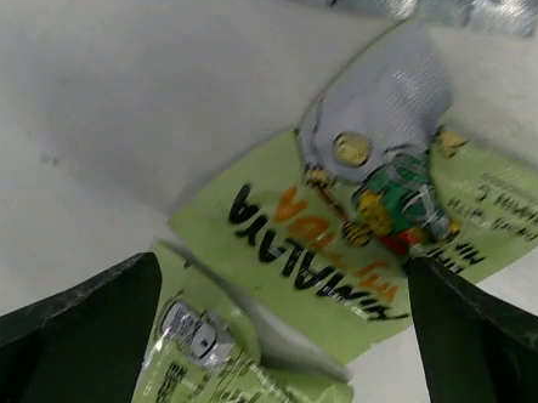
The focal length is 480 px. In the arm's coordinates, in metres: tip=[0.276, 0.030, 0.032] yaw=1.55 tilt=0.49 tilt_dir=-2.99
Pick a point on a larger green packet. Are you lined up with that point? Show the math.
Larger green packet: pixel (312, 223)
Spot straight below the gripper: (285, 255)
Error right in the image ≈ 0.009 m
Error up in the image ≈ 0.014 m
Image right, in the arm's axes = (cos(yaw), sin(yaw)) = (cos(1.55), sin(1.55)) = (0.021, 1.000)
Image up, in the arm's axes = (-sin(yaw), cos(yaw)) = (-1.000, 0.021)
Move = error right × image right + error up × image up = 0.009 × (0.021, 1.000) + 0.014 × (-1.000, 0.021) = (-0.014, 0.009) m
New position = tip + move = (0.276, 0.030) + (-0.014, 0.009) = (0.262, 0.039) m
Distance to move = √((-0.014)² + 0.009²) = 0.017 m
Lined up (within 0.02 m)? 0.017 < 0.02, so yes
